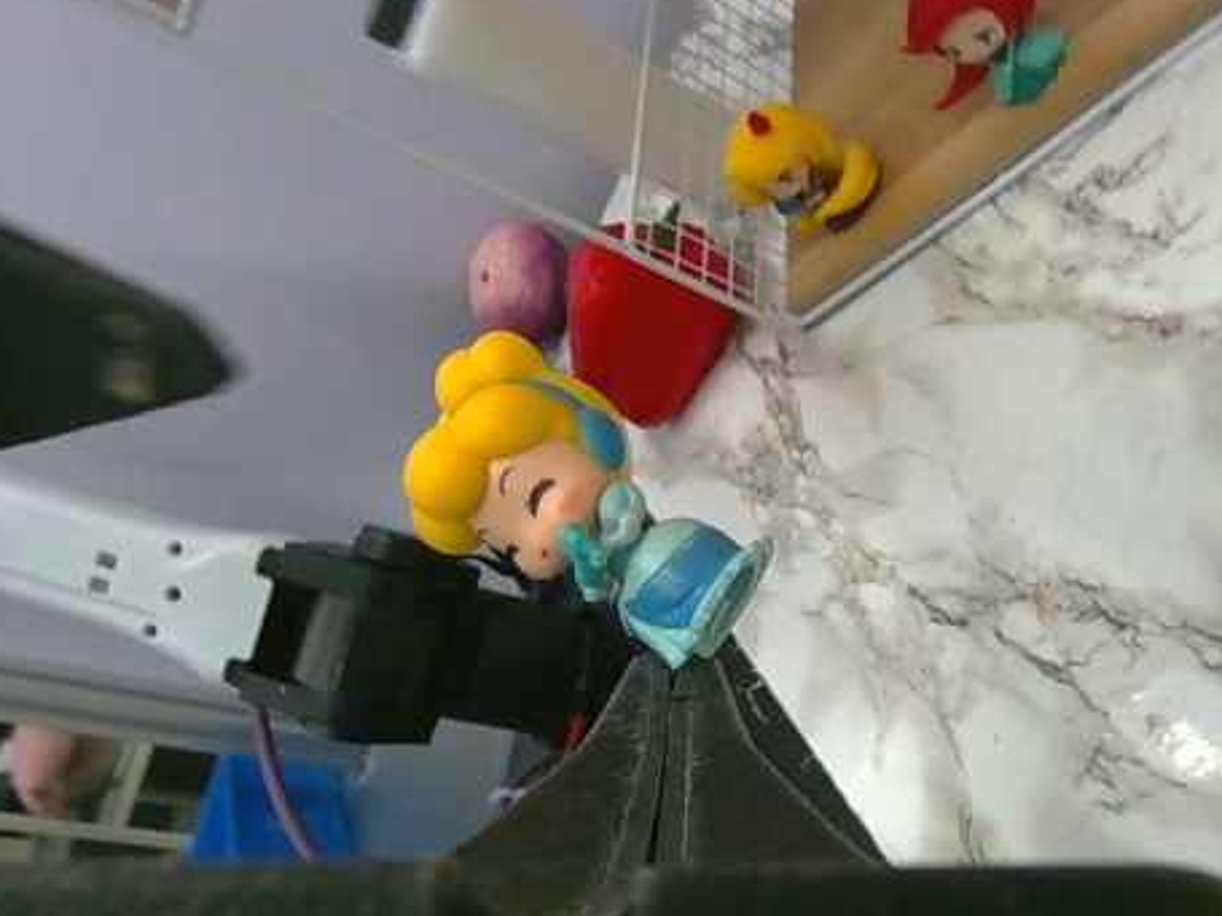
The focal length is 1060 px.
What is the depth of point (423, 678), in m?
0.432
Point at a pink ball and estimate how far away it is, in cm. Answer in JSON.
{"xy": [519, 259], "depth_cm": 64.2}
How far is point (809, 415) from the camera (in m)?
0.411
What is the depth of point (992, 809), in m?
0.287
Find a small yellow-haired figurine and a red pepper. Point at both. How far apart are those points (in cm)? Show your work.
Small yellow-haired figurine: at (788, 162), depth ≈ 36.7 cm
Red pepper: at (645, 337), depth ≈ 46.1 cm
Offset in the image plane ≈ 7.1 cm
Depth offset = 46.1 - 36.7 = 9.4 cm
Straight-line distance = sqrt(offset in the image plane^2 + depth offset^2) = sqrt(7.1^2 + 9.4^2) = 11.8 cm
